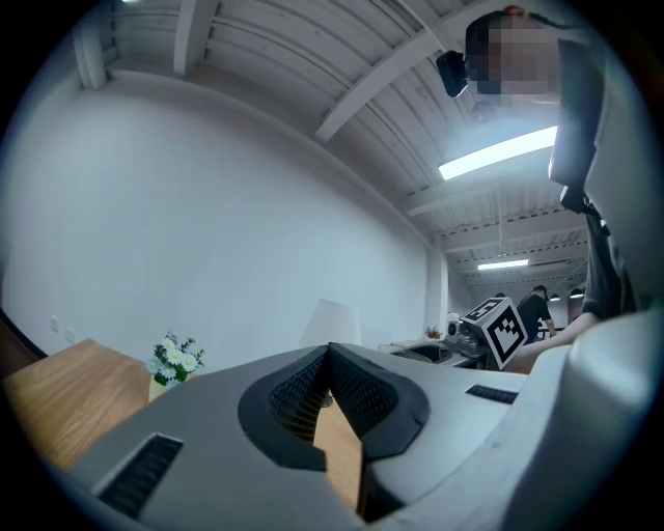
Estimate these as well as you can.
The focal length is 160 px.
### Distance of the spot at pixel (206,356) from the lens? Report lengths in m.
The distance between the camera and the spot at pixel (206,356) comes out to 0.75 m.

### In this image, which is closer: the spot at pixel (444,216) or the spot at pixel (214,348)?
Out of the spot at pixel (444,216) and the spot at pixel (214,348), closest to the camera is the spot at pixel (214,348).

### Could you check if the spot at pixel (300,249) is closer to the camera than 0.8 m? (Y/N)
N

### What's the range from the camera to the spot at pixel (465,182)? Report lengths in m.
Seen from the camera, the spot at pixel (465,182) lies at a depth of 1.44 m.

